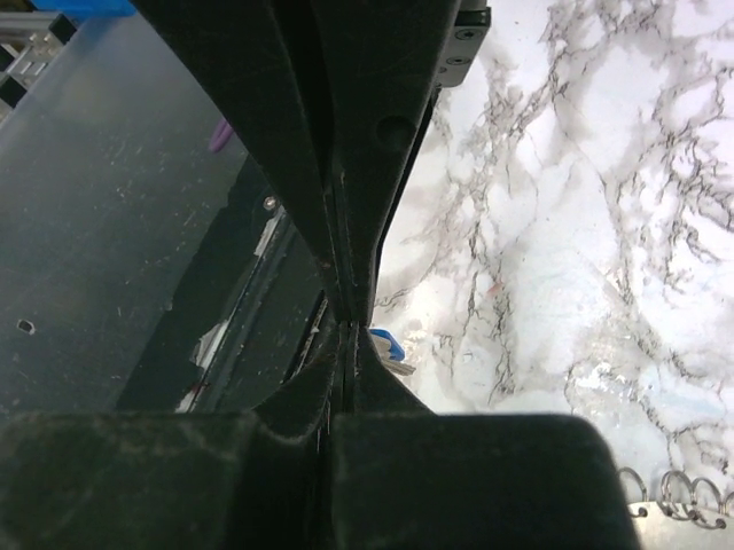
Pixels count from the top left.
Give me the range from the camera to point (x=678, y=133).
32.2 cm.
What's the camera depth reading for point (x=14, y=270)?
43.1 cm.
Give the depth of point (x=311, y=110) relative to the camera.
8.7 cm.
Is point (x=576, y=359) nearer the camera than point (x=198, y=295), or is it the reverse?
Point (x=576, y=359).
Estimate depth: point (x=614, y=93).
35.1 cm.
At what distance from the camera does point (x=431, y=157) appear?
36.8 cm.
